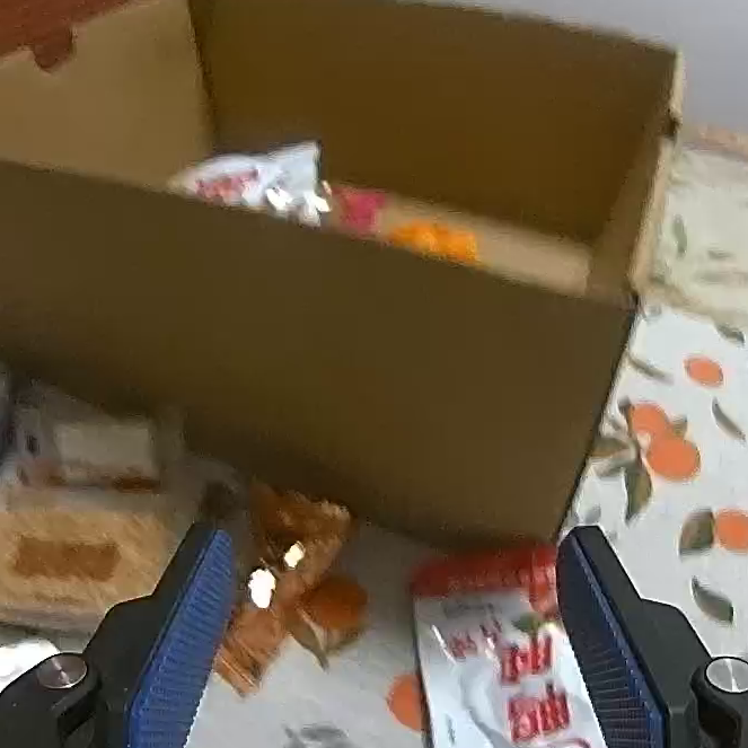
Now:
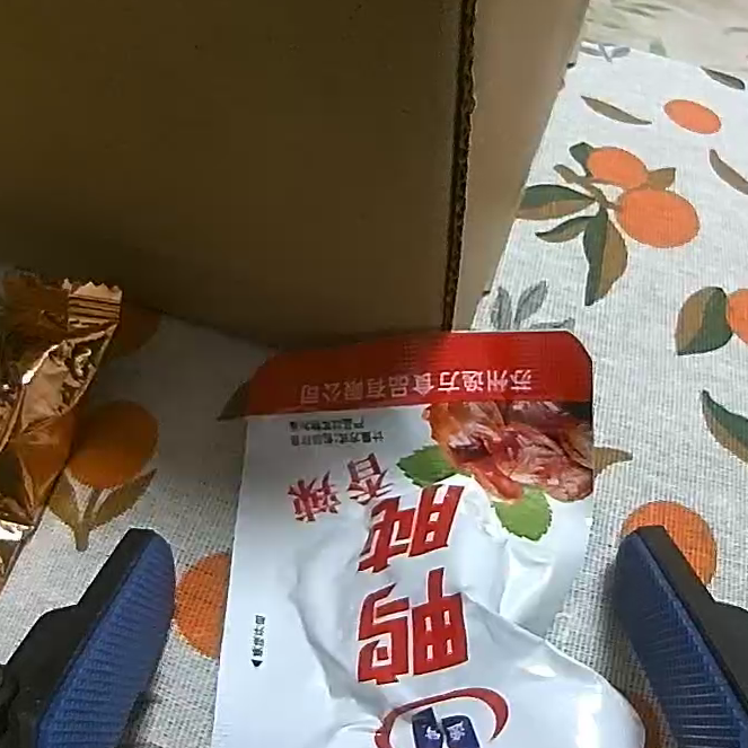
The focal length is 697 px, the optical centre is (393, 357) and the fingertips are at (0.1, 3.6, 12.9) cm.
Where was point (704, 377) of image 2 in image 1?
[695, 569]
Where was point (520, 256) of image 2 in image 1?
[585, 488]
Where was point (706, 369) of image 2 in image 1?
[697, 563]
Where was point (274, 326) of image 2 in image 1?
[436, 530]
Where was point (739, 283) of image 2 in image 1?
[723, 504]
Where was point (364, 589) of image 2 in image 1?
[507, 694]
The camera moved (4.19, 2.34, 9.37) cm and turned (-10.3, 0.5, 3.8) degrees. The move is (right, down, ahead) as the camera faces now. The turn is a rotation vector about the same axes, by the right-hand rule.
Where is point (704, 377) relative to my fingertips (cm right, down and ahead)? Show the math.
Same point in image 1: (695, 569)
Lens distortion: too large to triangulate
Depth by eye ~ 14.5 cm
Right of the camera ~ 7.0 cm
Down from the camera ~ 0.4 cm
From the fingertips = (right, down, depth) - fingertips = (7.0, 0.4, 14.5) - (0.1, 3.6, 12.9) = (6.9, -3.2, 1.6) cm
Between the fingers? no
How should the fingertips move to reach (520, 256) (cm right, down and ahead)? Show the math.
Same point in image 1: (585, 488)
Lens distortion: too large to triangulate
Depth by eye ~ 16.8 cm
Right of the camera = (x - centre x) * depth / focal length = (520 - 393) * 16.8 / 697 = 3.1 cm
Down from the camera = (y - centre y) * depth / focal length = (256 - 357) * 16.8 / 697 = -2.4 cm
From the fingertips = (right, down, depth) - fingertips = (3.1, -2.4, 16.8) - (0.1, 3.6, 12.9) = (3.0, -6.0, 3.9) cm
Between the fingers? no
